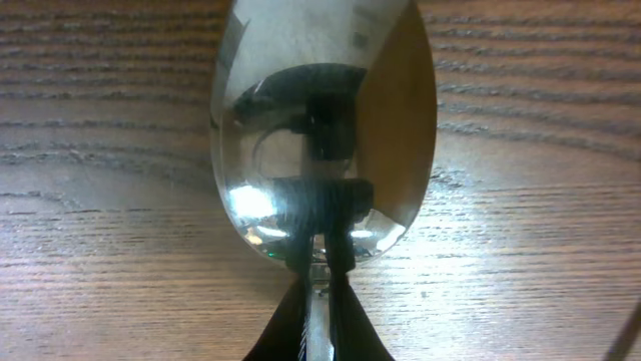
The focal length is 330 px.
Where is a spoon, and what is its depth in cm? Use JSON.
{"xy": [324, 98], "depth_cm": 6.9}
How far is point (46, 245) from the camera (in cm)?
8.8
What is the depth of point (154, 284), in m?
0.095
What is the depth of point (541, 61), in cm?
6.7
